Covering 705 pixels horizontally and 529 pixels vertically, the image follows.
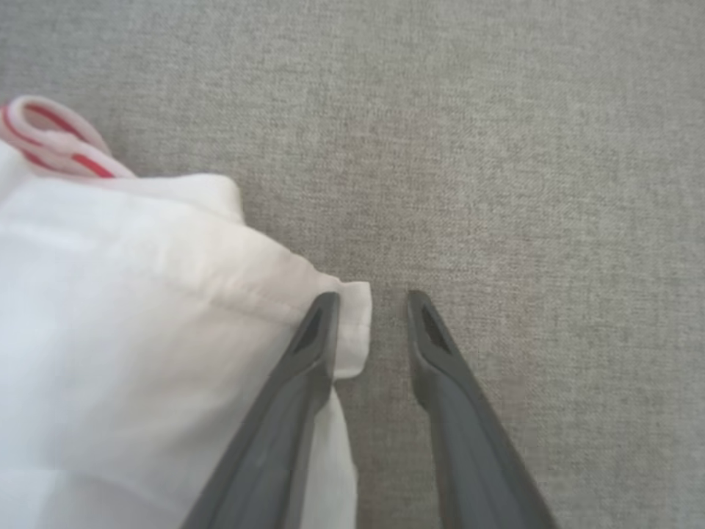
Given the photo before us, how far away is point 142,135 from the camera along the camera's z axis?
11.4cm

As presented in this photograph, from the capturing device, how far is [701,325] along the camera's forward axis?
9.8 centimetres

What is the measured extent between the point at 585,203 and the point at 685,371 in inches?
2.34

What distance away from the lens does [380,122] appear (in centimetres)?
11.1

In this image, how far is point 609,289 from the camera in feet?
0.329

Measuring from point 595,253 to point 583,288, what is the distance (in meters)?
0.011

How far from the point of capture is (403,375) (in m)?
0.099

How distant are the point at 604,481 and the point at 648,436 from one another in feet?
0.062

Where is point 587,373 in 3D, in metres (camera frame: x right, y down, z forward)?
(0.069, 0.032, 0.097)

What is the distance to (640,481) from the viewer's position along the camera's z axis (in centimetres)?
9.2

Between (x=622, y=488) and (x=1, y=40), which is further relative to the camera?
(x=1, y=40)

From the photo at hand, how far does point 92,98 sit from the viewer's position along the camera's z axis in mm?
117

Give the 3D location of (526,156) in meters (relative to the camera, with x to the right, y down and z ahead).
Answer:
(0.053, -0.033, 0.108)

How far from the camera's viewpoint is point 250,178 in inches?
4.30

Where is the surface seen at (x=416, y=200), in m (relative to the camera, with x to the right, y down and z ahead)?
(0.019, -0.019, 0.107)

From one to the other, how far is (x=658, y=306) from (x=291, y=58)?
135 mm

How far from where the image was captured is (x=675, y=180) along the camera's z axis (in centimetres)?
10.5

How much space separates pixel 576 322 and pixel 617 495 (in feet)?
0.172

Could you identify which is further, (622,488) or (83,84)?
(83,84)

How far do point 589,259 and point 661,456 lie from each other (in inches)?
2.47
